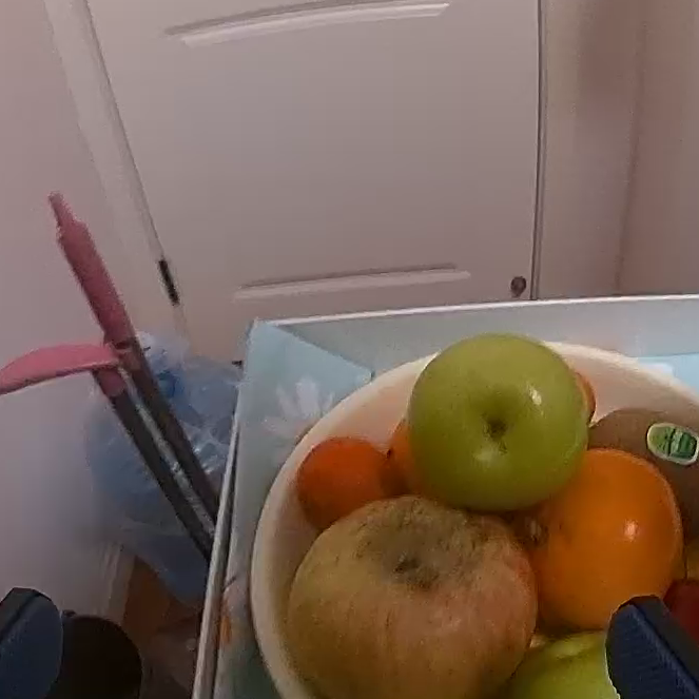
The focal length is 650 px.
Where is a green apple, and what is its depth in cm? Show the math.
Position in the image: (498, 415)
Edges: (408, 423), (587, 423)
Span in pixels = 587 - 408 = 179 px
True span: about 5.2 cm
Distance = focal length * true span / span in pixels = 650 * 5.2 / 179 = 18.9 cm
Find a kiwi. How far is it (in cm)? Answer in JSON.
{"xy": [673, 448], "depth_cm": 21.3}
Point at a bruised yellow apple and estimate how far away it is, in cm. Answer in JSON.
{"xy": [409, 615], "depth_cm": 15.9}
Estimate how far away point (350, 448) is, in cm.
22.6
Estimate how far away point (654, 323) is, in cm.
28.8
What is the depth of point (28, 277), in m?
0.875
